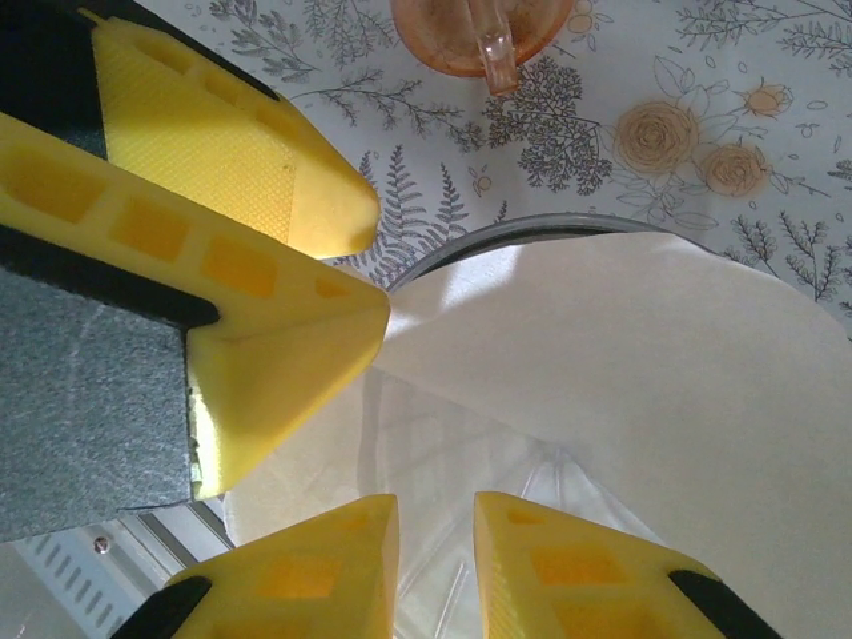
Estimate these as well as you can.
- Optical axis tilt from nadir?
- 16 degrees
